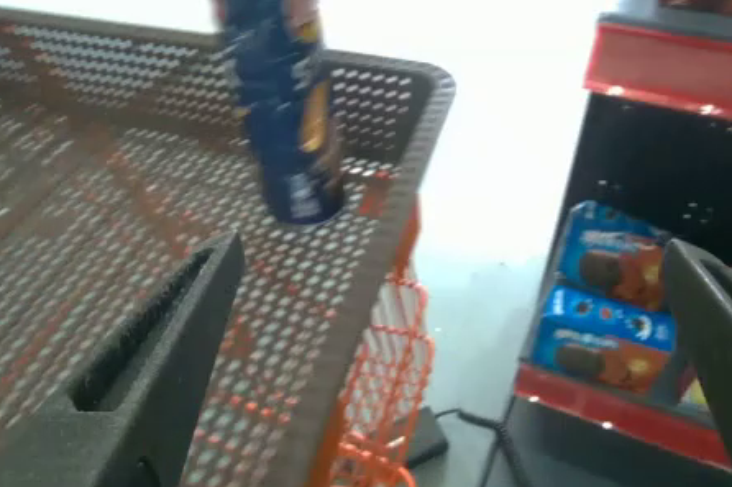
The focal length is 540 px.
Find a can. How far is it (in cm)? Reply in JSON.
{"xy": [265, 10], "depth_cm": 26.3}
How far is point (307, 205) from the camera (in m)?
0.367
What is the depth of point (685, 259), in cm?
11.9
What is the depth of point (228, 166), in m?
0.450
